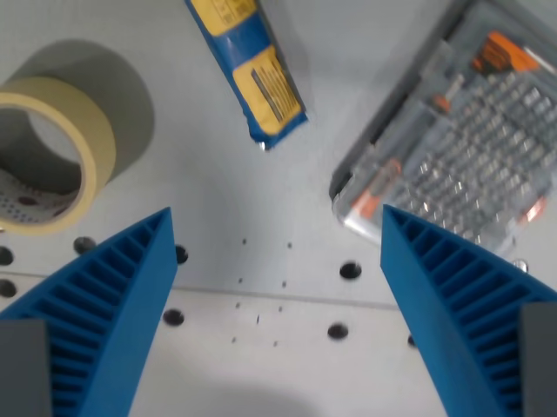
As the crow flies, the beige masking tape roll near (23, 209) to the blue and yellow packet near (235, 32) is 18.8 cm.
